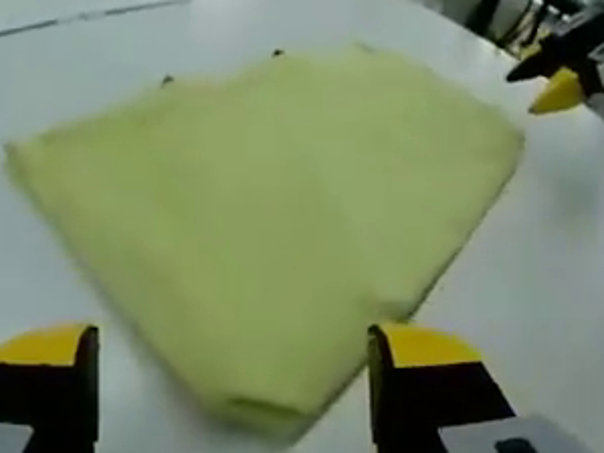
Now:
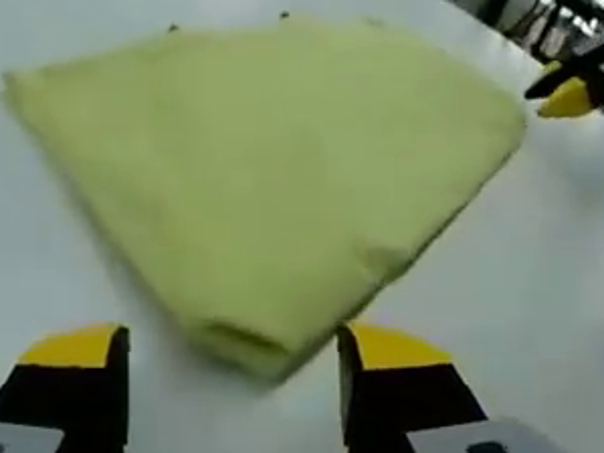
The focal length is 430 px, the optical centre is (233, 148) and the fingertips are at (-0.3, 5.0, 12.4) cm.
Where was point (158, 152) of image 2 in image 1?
[164, 220]
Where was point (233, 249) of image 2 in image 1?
[243, 317]
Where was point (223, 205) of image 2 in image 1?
[230, 271]
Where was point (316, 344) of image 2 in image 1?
[331, 397]
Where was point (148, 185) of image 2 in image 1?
[156, 256]
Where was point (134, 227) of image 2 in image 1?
[145, 299]
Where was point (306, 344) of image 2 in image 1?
[320, 403]
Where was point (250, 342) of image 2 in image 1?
[265, 409]
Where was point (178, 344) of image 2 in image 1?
[195, 412]
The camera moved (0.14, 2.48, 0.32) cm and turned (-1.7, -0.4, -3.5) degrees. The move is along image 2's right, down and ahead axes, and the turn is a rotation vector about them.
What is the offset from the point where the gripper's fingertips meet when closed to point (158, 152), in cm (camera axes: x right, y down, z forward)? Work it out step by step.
Match in image 1: (164, 220)
Lens distortion: small
With the camera's turn undone = (164, 220) rotated by (1.7, 0.4, 3.5) degrees = (164, 203)
Disparity in y = 203 - 152 = 51 px
Pixels from centre = 203 - 148 = 55 px
Depth = (focal length * move down - pixels from centre * move ahead) / disparity = (430 * 2.48 - 55 * 0.32) / 51 = (1066.4 - 17.6) / 51 = 1048.8 / 51 = 20.6 cm
Right of the camera = (x - centre x) * depth / focal length = (158 - 233) * 20.6 / 430 = -3.6 cm
Down from the camera = (y - centre y) * depth / focal length = (152 - 148) * 20.6 / 430 = 0.2 cm
Offset = (right, down, depth) - fingertips = (-3.6, 0.2, 20.6) - (-0.3, 5.0, 12.4) = (-3.3, -4.8, 8.2) cm
Between the fingers? no
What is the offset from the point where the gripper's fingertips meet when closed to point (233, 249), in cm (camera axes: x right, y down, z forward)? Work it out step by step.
Match in image 1: (243, 317)
Lens distortion: too large to triangulate
Depth by eye ~ 16.9 cm
Right of the camera = (x - centre x) * depth / focal length = (233 - 233) * 16.9 / 430 = 0.0 cm
Down from the camera = (y - centre y) * depth / focal length = (249 - 148) * 16.9 / 430 = 4.0 cm
Offset = (right, down, depth) - fingertips = (0.0, 4.0, 16.9) - (-0.3, 5.0, 12.4) = (0.3, -1.0, 4.5) cm
Between the fingers? no
